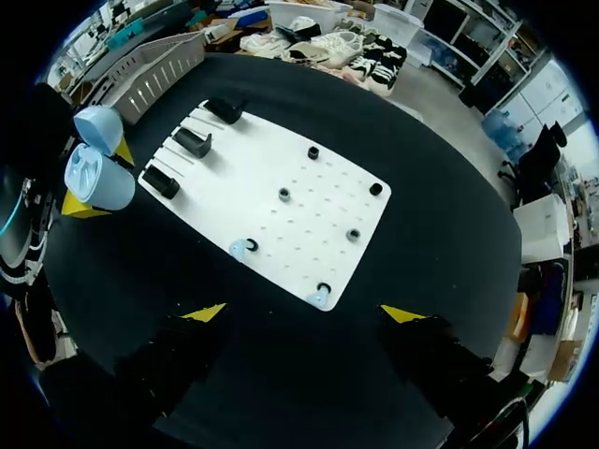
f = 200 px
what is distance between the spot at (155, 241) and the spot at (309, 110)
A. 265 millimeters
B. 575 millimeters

A. 265 millimeters

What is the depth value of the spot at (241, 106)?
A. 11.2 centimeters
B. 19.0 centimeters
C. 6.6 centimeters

B. 19.0 centimeters

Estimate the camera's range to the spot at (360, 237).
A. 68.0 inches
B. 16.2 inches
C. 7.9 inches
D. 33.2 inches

C. 7.9 inches

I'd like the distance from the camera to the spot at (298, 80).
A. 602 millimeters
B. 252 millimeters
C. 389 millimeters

B. 252 millimeters

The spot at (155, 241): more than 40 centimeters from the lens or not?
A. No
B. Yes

A. No

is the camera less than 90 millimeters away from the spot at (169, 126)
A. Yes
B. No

B. No

